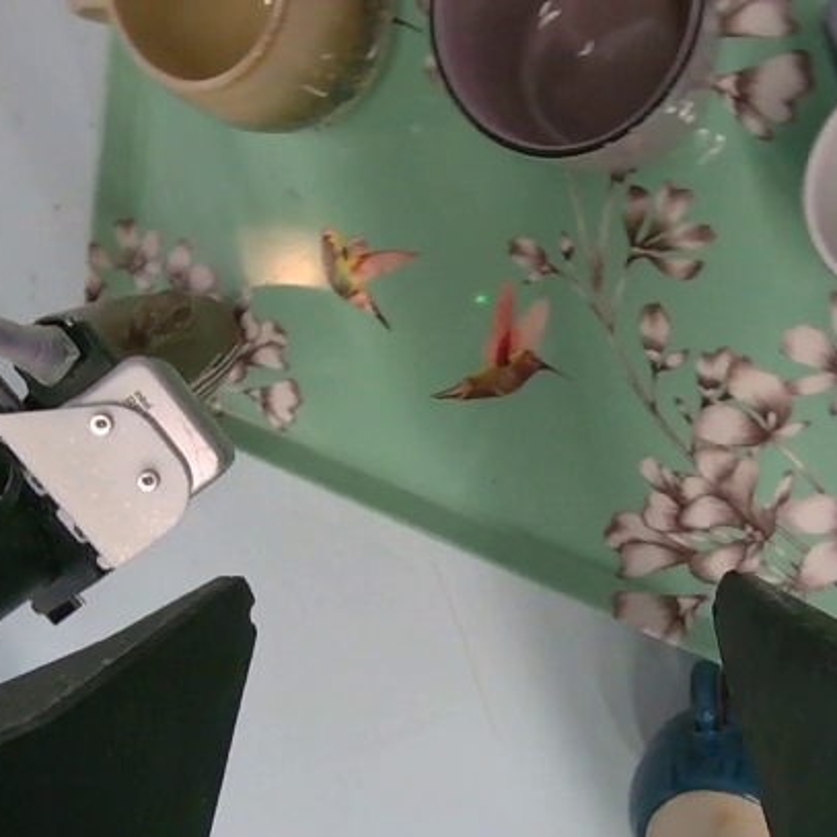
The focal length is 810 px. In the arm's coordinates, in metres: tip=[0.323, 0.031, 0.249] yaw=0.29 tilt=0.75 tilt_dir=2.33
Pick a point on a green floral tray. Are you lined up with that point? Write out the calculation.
Green floral tray: pixel (737, 416)
Going straight down, the gripper lands at: (686, 423)
Gap right in the picture ≈ 0.021 m
Gap up in the picture ≈ 0.004 m
Picture right, in the arm's axes = (cos(yaw), sin(yaw)) = (cos(0.29), sin(0.29)) = (0.958, 0.286)
Picture up, in the arm's axes = (-sin(yaw), cos(yaw)) = (-0.286, 0.958)
Move = gap right * picture right + gap up * picture up = 0.021 * (0.958, 0.286) + 0.004 * (-0.286, 0.958) = (0.019, 0.010) m
Goal = tip + move = (0.323, 0.031) + (0.019, 0.010) = (0.342, 0.041) m
Length of the move = sqrt(0.019^2 + 0.010^2) = 0.021 m
Lined up (within 0.02 m)? 0.021 >= 0.02, so no
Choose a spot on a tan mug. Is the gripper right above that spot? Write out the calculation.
Tan mug: pixel (262, 62)
Going straight down, the gripper lands at: (686, 423)
Gap right in the picture ≈ -0.142 m
Gap up in the picture ≈ 0.137 m
Picture right, in the arm's axes = (cos(yaw), sin(yaw)) = (cos(0.29), sin(0.29)) = (0.958, 0.286)
Picture up, in the arm's axes = (-sin(yaw), cos(yaw)) = (-0.286, 0.958)
Move = gap right * picture right + gap up * picture up = -0.142 * (0.958, 0.286) + 0.137 * (-0.286, 0.958) = (-0.175, 0.091) m
Goal = tip + move = (0.323, 0.031) + (-0.175, 0.091) = (0.148, 0.122) m
Length of the move = sqrt((-0.175)^2 + 0.091^2) = 0.197 m
Lined up (within 0.02 m)? 0.197 >= 0.02, so no
